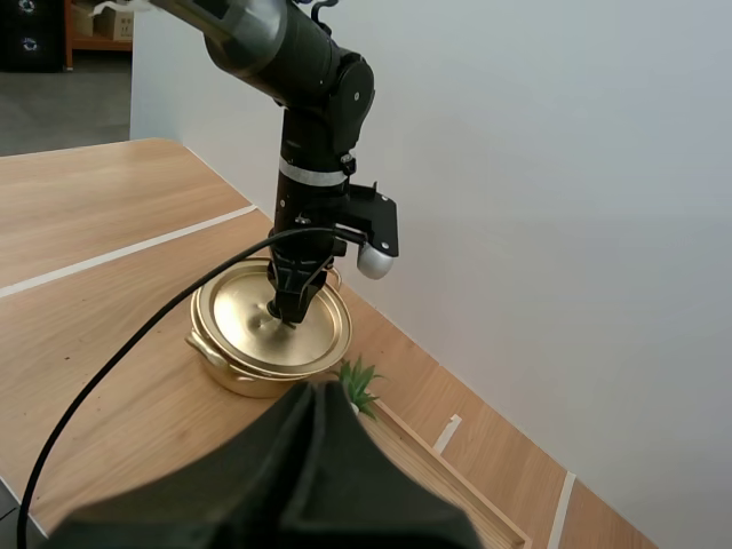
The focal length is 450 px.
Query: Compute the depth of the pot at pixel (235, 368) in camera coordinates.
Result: 42.3cm
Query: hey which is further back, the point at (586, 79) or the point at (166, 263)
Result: the point at (166, 263)
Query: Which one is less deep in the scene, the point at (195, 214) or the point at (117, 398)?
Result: the point at (117, 398)
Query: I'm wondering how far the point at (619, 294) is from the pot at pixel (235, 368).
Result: 40.9cm
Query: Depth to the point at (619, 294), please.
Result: 47.7cm
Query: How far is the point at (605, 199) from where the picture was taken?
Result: 45.0cm
